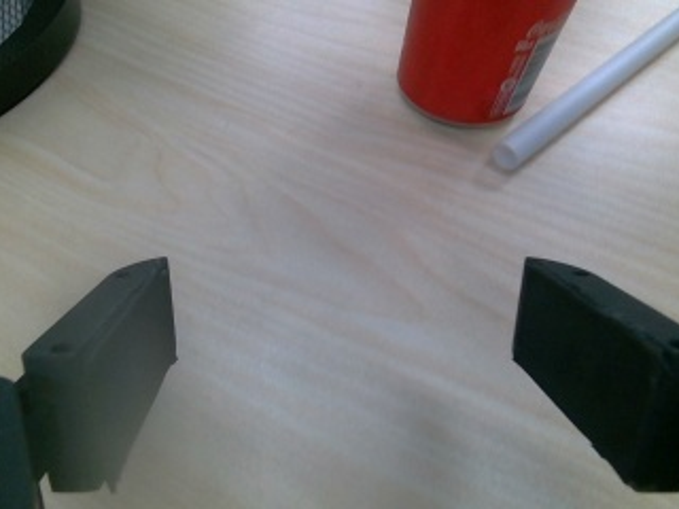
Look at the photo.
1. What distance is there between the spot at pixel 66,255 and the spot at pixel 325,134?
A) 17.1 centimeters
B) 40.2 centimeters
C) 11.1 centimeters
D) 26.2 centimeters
C
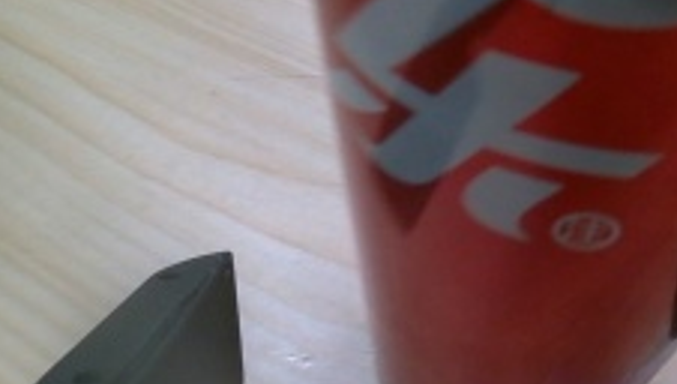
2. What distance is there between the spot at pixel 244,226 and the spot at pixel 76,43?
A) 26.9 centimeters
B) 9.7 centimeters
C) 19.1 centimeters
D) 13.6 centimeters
B
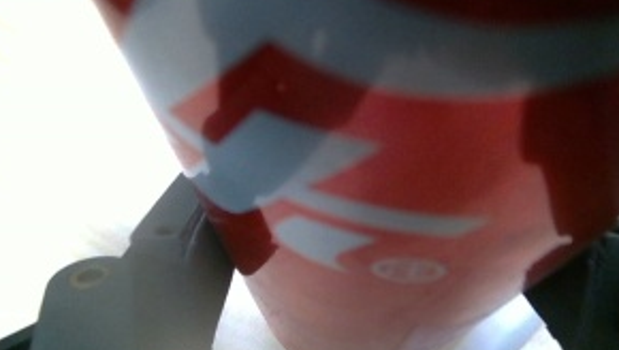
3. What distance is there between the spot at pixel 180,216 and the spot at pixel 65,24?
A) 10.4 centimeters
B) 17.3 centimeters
B
